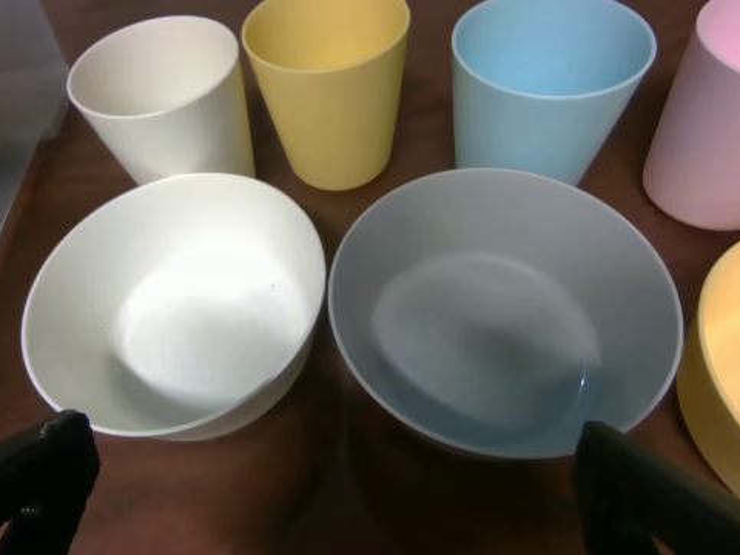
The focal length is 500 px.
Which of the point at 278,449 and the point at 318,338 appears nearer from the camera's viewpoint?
the point at 278,449

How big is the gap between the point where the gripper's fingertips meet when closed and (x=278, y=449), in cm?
11.5

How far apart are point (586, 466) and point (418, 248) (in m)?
0.155

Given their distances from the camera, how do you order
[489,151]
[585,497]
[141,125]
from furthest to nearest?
[489,151], [141,125], [585,497]

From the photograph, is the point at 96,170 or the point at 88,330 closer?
the point at 88,330

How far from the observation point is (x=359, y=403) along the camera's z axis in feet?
0.685

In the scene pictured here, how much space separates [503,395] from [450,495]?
0.045 m

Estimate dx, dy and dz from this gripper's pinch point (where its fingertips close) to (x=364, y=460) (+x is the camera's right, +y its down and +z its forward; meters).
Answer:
(0.006, 0.037, 0.101)

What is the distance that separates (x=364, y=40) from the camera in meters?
0.258

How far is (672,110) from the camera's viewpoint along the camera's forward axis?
0.224 meters

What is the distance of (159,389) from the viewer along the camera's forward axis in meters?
0.214

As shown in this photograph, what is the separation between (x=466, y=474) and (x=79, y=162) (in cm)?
29.2

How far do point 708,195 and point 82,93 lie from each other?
0.924 feet

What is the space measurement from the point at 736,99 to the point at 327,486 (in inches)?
8.22

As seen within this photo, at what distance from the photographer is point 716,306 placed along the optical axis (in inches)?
7.95

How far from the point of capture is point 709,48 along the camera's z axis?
19.5cm

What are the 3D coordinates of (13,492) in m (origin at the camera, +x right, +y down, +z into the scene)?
(-0.053, 0.032, 0.069)

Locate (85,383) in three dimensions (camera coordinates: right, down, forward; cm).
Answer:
(-11.8, 4.4, 19.7)

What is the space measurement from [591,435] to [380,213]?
140 mm

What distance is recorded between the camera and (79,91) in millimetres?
212

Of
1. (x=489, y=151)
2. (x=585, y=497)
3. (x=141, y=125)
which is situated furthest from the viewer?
(x=489, y=151)

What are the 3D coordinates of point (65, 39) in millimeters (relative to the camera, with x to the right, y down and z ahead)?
(-257, -201, 397)

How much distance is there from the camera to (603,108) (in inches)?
7.78

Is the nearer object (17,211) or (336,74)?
(336,74)

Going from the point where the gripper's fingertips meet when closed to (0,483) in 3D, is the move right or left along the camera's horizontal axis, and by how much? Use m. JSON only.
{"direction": "left", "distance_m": 0.045}

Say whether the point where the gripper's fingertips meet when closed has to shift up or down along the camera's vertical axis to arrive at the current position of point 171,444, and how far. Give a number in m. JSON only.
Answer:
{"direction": "down", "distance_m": 0.036}

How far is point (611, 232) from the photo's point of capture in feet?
0.664
